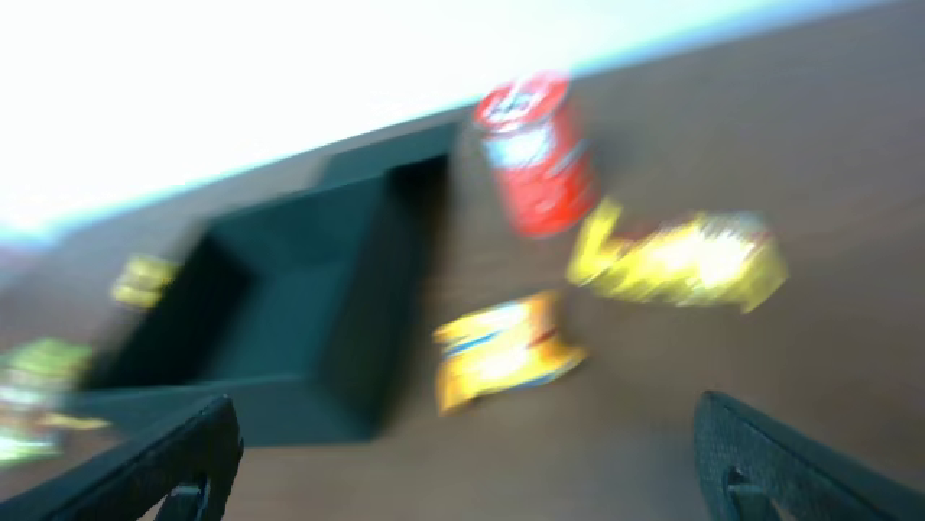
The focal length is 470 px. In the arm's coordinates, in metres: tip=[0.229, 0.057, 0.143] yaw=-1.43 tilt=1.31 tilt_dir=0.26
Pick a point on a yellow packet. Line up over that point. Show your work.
Yellow packet: at (506, 352)
Where the gripper would land: below the image
Error right in the image: about -0.031 m
Error up in the image: about 0.123 m
Image right, in the arm's axes = (cos(yaw), sin(yaw)) = (cos(-1.43), sin(-1.43)) = (0.140, -0.990)
Image up, in the arm's axes = (-sin(yaw), cos(yaw)) = (0.990, 0.140)
Move = error right * image right + error up * image up = -0.031 * (0.140, -0.990) + 0.123 * (0.990, 0.140) = (0.117, 0.048) m
Target = tip + move = (0.229, 0.057) + (0.117, 0.048) = (0.346, 0.105) m
Length of the move = sqrt(0.117^2 + 0.048^2) = 0.126 m
Lined up to begin with (within 0.02 m)? 0.126 >= 0.02, so no
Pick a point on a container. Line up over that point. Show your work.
Container: at (535, 145)
Where the gripper would land: below the image
Error right in the image: about 0.019 m
Error up in the image: about 0.250 m
Image right, in the arm's axes = (cos(yaw), sin(yaw)) = (cos(-1.43), sin(-1.43)) = (0.140, -0.990)
Image up, in the arm's axes = (-sin(yaw), cos(yaw)) = (0.990, 0.140)
Move = error right * image right + error up * image up = 0.019 * (0.140, -0.990) + 0.250 * (0.990, 0.140) = (0.250, 0.016) m
Target = tip + move = (0.229, 0.057) + (0.250, 0.016) = (0.479, 0.073) m
Length of the move = sqrt(0.250^2 + 0.016^2) = 0.251 m
Lined up to begin with (within 0.02 m)? 0.251 >= 0.02, so no
